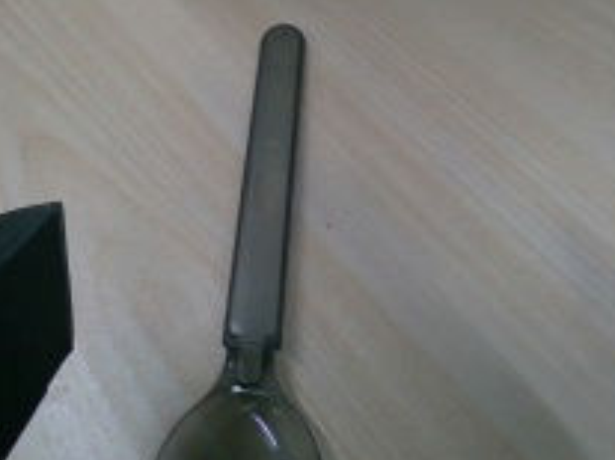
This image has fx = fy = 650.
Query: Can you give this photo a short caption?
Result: Spoon on a wooden surface
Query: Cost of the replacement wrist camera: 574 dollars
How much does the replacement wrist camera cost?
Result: 574 dollars
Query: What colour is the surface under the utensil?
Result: It's a light beige wood colour.
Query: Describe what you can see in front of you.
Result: A dark, see-through plastic spoon lies on a light wood-grain surface, with its bowl cut off by the bottom of the view. A dark, angular shape, probably part of my gripper, shows at the left edge.
Query: What distance separates the dark translucent plastic spoon at [256, 319] from the camera in centimetres?
Result: approx. 12.1 centimetres
Query: Depth to pixel [280, 425], please. [centimetres]
Result: approx. 11.1 centimetres
